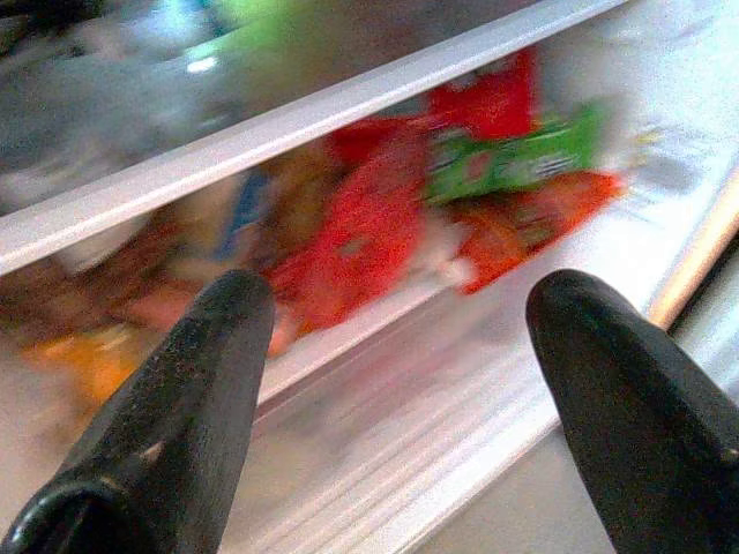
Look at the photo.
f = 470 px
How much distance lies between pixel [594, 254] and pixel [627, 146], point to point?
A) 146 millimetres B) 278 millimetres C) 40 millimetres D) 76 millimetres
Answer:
A)
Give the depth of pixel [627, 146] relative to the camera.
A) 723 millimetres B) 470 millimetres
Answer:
B)
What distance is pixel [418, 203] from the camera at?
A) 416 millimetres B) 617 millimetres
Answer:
A)
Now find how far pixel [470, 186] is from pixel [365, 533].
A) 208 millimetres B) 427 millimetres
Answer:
B)
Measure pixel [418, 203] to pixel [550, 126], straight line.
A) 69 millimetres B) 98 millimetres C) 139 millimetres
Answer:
C)
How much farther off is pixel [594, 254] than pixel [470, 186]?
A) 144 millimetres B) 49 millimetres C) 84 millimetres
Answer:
A)
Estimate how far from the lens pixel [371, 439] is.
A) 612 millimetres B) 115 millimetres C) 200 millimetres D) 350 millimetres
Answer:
A)
